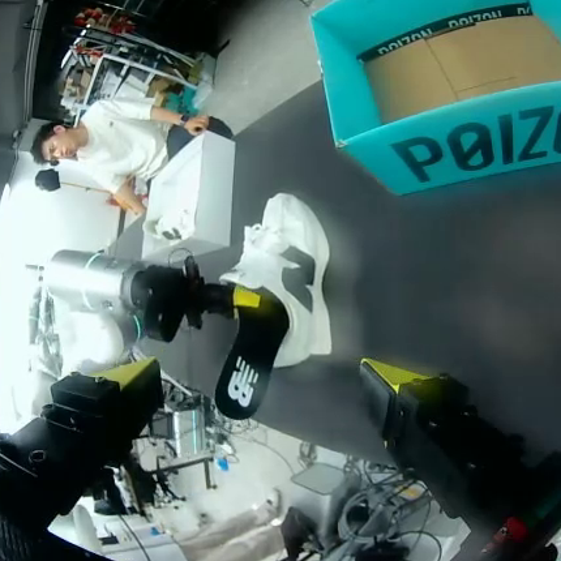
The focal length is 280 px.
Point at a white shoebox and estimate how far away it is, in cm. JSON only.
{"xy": [201, 209], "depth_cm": 59.0}
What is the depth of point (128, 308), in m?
0.39
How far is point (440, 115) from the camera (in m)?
0.17
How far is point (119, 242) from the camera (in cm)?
162.0
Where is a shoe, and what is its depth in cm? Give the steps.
Location: (286, 257)
Opposite edges: (255, 226), (331, 348)
Size in the image = √((331 − 255)² + (348 − 226)²) = 144 px
Real size ≈ 22.7 cm
Distance = focal length × real size / size in the image = 280 × 22.7 / 144 = 44.1 cm
